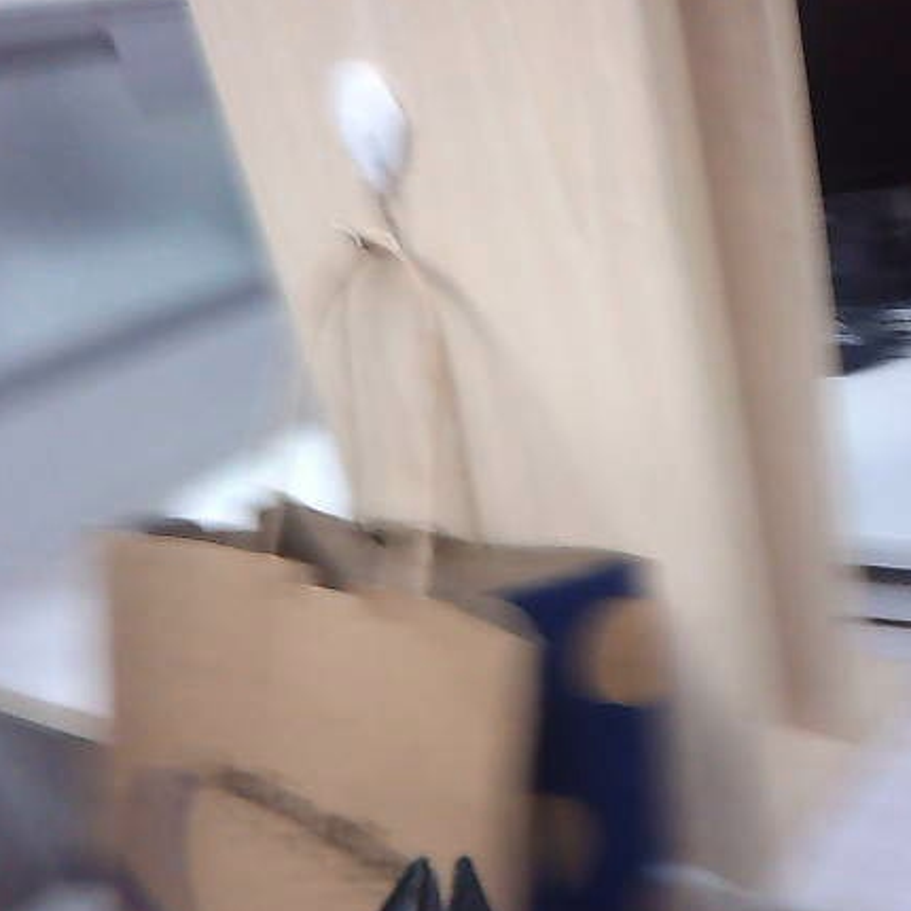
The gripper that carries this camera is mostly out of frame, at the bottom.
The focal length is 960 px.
Compute the distance along the gripper's forward axis from the finger tips to the paper bag seen at (320,776).
approximately 0.149 m
Tell me the sideways offset of the paper bag seen at (320,776) relative to the end effector.
0.061 m to the left
